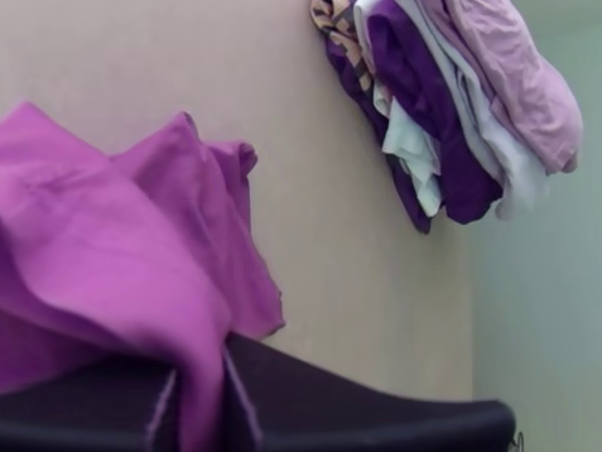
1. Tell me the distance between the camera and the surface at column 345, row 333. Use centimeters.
The surface at column 345, row 333 is at a depth of 44.0 cm.
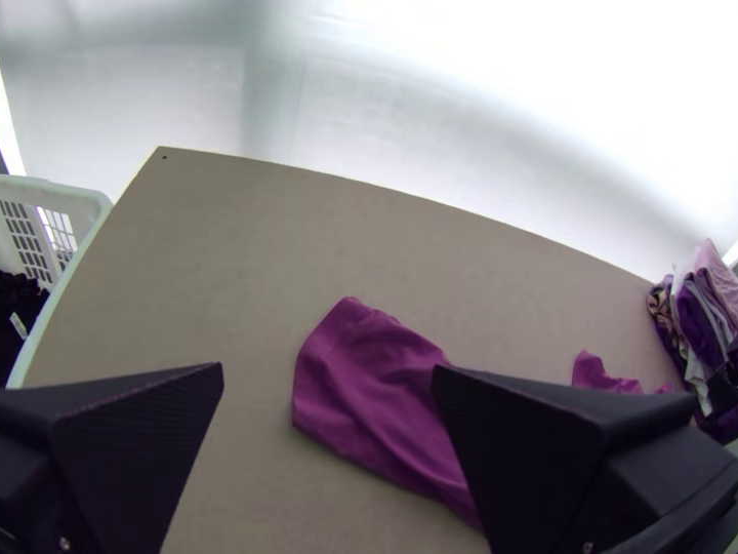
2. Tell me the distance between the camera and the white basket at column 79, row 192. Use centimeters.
The white basket at column 79, row 192 is at a depth of 34.1 cm.
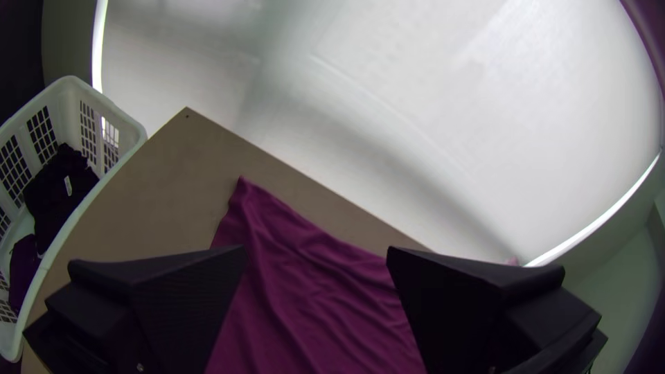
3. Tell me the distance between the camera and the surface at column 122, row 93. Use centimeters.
The surface at column 122, row 93 is at a depth of 48.8 cm.
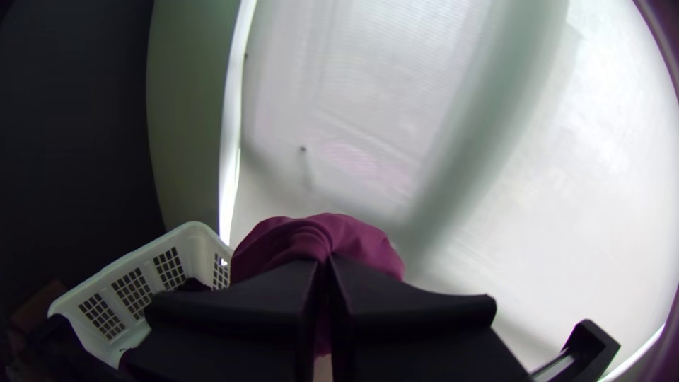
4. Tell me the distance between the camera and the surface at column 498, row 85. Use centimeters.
The surface at column 498, row 85 is at a depth of 27.4 cm.
